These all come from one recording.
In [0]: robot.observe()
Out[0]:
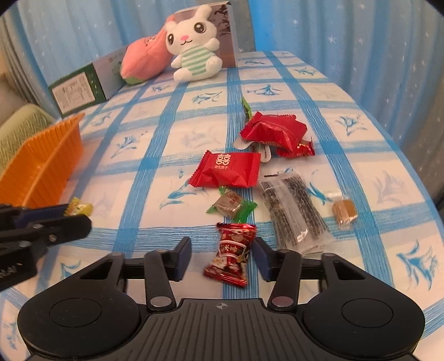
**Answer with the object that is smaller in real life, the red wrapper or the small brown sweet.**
The small brown sweet

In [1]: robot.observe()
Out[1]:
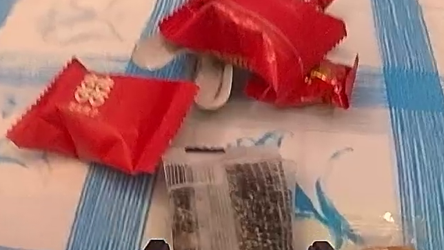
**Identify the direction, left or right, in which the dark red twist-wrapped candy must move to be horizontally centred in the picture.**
Right

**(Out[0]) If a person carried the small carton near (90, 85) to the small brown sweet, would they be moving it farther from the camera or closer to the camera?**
Closer

